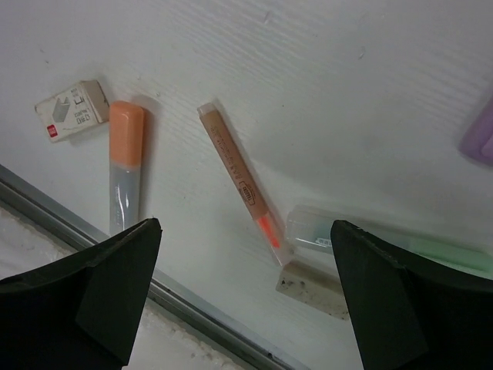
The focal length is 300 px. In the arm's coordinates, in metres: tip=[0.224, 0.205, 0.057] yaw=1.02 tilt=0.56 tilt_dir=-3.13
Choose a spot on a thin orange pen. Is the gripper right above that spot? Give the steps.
Thin orange pen: at (243, 185)
Spot straight below the gripper: (272, 184)
Gap right in the image ≈ -0.018 m
Gap up in the image ≈ -0.001 m
Image right, in the arm's axes = (cos(yaw), sin(yaw)) = (cos(1.02), sin(1.02)) = (0.523, 0.852)
Image up, in the arm's axes = (-sin(yaw), cos(yaw)) = (-0.852, 0.523)
Move = gap right × image right + gap up × image up = -0.018 × (0.523, 0.852) + (-0.001) × (-0.852, 0.523) = (-0.009, -0.016) m
Goal = tip + move = (0.224, 0.205) + (-0.009, -0.016) = (0.215, 0.189) m
Distance to move = √((-0.009)² + (-0.016)²) = 0.018 m
Lined up (within 0.02 m)? 0.018 < 0.02, so yes
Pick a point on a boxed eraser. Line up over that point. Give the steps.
Boxed eraser: at (73, 109)
Spot straight below the gripper: (272, 184)
Gap right in the image ≈ -0.140 m
Gap up in the image ≈ 0.046 m
Image right, in the arm's axes = (cos(yaw), sin(yaw)) = (cos(1.02), sin(1.02)) = (0.523, 0.852)
Image up, in the arm's axes = (-sin(yaw), cos(yaw)) = (-0.852, 0.523)
Move = gap right × image right + gap up × image up = -0.140 × (0.523, 0.852) + 0.046 × (-0.852, 0.523) = (-0.112, -0.095) m
Goal = tip + move = (0.224, 0.205) + (-0.112, -0.095) = (0.112, 0.110) m
Distance to move = √((-0.112)² + (-0.095)²) = 0.147 m
Already lined up (within 0.02 m)? 0.147 ≥ 0.02, so no
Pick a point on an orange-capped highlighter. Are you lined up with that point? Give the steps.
Orange-capped highlighter: at (125, 166)
Spot straight below the gripper: (272, 184)
Gap right in the image ≈ -0.102 m
Gap up in the image ≈ 0.008 m
Image right, in the arm's axes = (cos(yaw), sin(yaw)) = (cos(1.02), sin(1.02)) = (0.523, 0.852)
Image up, in the arm's axes = (-sin(yaw), cos(yaw)) = (-0.852, 0.523)
Move = gap right × image right + gap up × image up = -0.102 × (0.523, 0.852) + 0.008 × (-0.852, 0.523) = (-0.060, -0.083) m
Goal = tip + move = (0.224, 0.205) + (-0.060, -0.083) = (0.164, 0.122) m
Distance to move = √((-0.060)² + (-0.083)²) = 0.102 m
Lined up (within 0.02 m)? 0.102 ≥ 0.02, so no
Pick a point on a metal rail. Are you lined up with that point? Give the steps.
Metal rail: at (192, 308)
Spot straight below the gripper: (272, 184)
Gap right in the image ≈ -0.078 m
Gap up in the image ≈ -0.143 m
Image right, in the arm's axes = (cos(yaw), sin(yaw)) = (cos(1.02), sin(1.02)) = (0.523, 0.852)
Image up, in the arm's axes = (-sin(yaw), cos(yaw)) = (-0.852, 0.523)
Move = gap right × image right + gap up × image up = -0.078 × (0.523, 0.852) + (-0.143) × (-0.852, 0.523) = (0.081, -0.141) m
Goal = tip + move = (0.224, 0.205) + (0.081, -0.141) = (0.305, 0.064) m
Distance to move = √(0.081² + (-0.141)²) = 0.163 m
Lined up (within 0.02 m)? 0.163 ≥ 0.02, so no
